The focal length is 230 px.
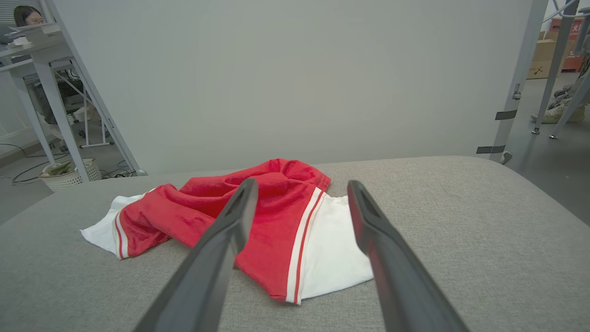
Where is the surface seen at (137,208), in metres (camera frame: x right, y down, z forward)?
(-0.224, 0.061, 0.318)

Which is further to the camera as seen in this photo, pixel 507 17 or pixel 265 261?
pixel 507 17

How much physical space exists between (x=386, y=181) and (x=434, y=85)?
0.308 m

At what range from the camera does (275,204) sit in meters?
0.326

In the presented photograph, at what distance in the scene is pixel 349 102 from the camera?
586 millimetres

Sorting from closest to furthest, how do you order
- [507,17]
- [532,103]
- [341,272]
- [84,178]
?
[341,272]
[507,17]
[84,178]
[532,103]

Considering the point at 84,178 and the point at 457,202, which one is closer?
the point at 457,202

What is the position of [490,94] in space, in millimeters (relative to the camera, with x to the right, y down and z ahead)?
(457, -166, 511)

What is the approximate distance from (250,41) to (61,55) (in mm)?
874

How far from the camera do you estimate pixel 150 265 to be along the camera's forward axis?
28.9 centimetres

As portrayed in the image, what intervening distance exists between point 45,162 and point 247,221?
2852mm

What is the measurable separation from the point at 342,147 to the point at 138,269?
0.536 meters

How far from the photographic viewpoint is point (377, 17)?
0.481 meters

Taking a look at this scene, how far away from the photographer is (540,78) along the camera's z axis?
2.008m

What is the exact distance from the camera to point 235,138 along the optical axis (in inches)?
28.02

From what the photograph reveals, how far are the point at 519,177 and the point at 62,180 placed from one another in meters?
1.939

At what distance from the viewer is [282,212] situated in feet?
1.064

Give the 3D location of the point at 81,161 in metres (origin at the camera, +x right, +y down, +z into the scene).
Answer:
(-1.085, -0.019, 1.113)

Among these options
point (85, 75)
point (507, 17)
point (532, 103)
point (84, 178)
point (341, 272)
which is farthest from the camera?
point (532, 103)

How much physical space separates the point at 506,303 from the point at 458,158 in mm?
318

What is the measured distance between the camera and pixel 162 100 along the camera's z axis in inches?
27.40

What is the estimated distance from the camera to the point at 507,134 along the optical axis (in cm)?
54.8

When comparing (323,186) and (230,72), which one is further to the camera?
(230,72)
